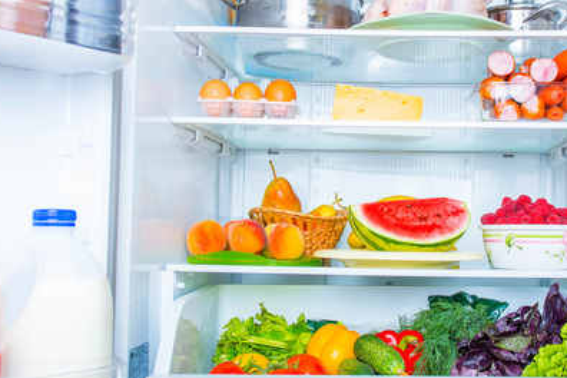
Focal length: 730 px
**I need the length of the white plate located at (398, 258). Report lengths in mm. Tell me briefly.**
Estimated 238mm.

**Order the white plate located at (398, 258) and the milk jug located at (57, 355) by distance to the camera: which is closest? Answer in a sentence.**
The milk jug is closest.

